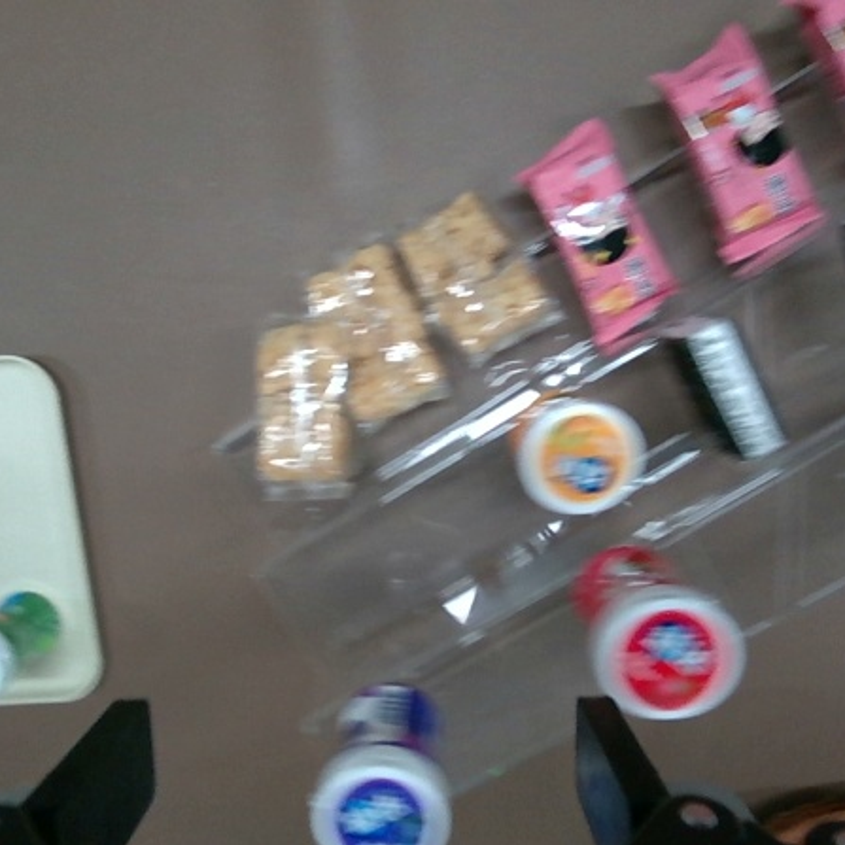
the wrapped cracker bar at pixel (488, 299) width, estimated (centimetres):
6.3
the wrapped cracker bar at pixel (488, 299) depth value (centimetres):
45.4
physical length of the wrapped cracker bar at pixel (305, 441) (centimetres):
11.1
